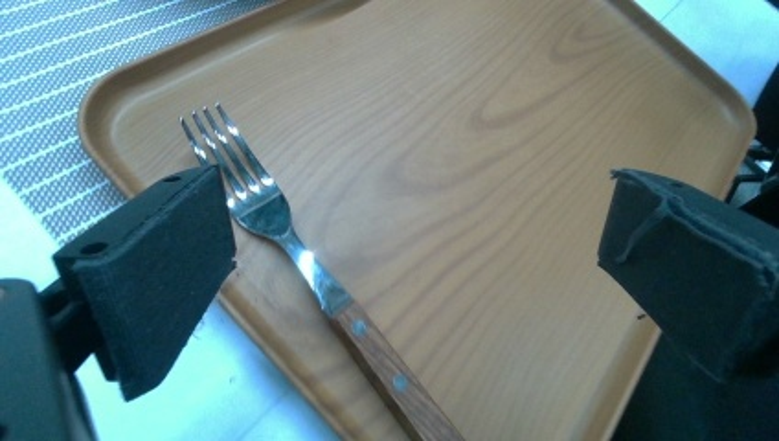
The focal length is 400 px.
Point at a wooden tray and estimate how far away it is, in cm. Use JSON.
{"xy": [441, 118], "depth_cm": 22.9}
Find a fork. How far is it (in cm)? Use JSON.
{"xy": [258, 204], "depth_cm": 17.5}
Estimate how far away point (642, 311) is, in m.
0.215
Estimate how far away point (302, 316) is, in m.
0.165
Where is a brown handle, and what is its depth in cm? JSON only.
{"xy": [423, 419], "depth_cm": 16.2}
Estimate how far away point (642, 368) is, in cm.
19.1
